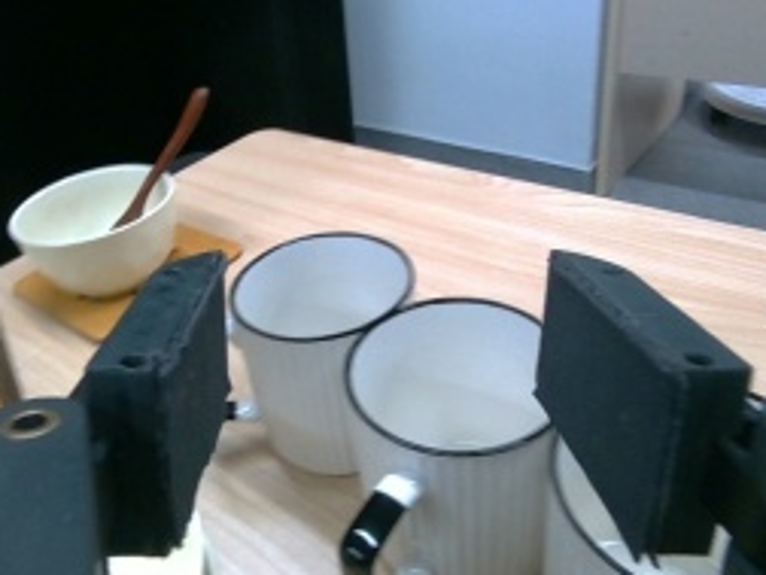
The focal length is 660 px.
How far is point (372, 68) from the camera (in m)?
1.897
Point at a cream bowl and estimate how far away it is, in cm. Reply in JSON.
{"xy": [95, 260], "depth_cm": 45.2}
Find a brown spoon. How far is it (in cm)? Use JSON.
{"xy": [196, 108], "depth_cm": 53.2}
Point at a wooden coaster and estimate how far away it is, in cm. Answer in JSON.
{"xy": [86, 311], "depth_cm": 48.6}
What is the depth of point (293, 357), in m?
0.287
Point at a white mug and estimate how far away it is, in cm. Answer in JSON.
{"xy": [320, 287], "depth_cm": 35.6}
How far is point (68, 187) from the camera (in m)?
0.531
